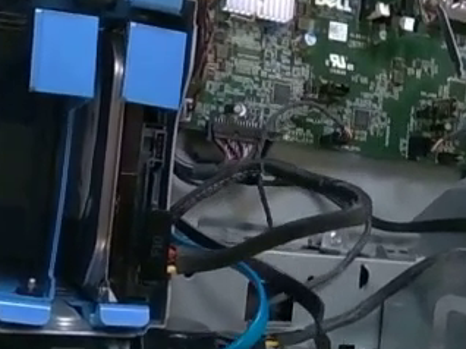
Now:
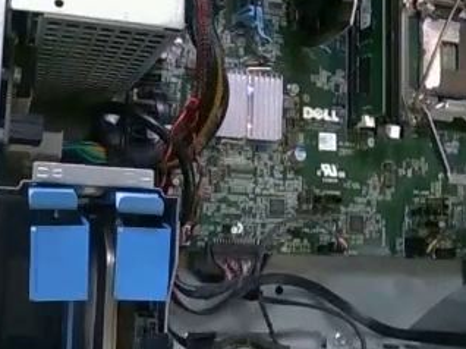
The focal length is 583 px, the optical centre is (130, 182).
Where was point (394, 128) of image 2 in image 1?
[409, 20]
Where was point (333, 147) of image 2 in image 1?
[343, 38]
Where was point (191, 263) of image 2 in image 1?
[188, 145]
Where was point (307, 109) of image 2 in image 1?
out of view
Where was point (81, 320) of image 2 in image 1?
[81, 141]
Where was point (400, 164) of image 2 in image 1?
[410, 64]
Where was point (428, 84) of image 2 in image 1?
out of view
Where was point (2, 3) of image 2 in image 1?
out of view
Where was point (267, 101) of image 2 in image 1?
out of view
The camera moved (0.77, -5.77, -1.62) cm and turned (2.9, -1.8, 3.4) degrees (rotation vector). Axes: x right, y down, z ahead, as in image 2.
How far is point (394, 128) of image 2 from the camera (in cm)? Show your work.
In image 1: (409, 20)
Lens distortion: small
Corrected for the turn = (409, 20) rotated by (-2.9, 1.8, -3.4) degrees = (419, 32)
Shift in y = 32 - 128 = -96 px
Pixels from centre = 32 - 182 = -150 px
Depth = (focal length * move down - pixels from centre * move ahead) / shift = (583 * (-5.77) - (-150) * (-1.62)) / (-96) = (-3363.91 - 243) / (-96) = -3606.91 / (-96) = 37.6 cm
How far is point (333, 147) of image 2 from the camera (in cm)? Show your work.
In image 1: (343, 38)
Lens distortion: small
Corrected for the turn = (343, 38) rotated by (-2.9, 1.8, -3.4) degrees = (353, 55)
Shift in y = 55 - 147 = -92 px
Pixels from centre = 55 - 182 = -127 px
Depth = (focal length * move down - pixels from centre * move ahead) / shift = (583 * (-5.77) - (-127) * (-1.62)) / (-92) = (-3363.91 - 205.74) / (-92) = -3569.65 / (-92) = 38.8 cm
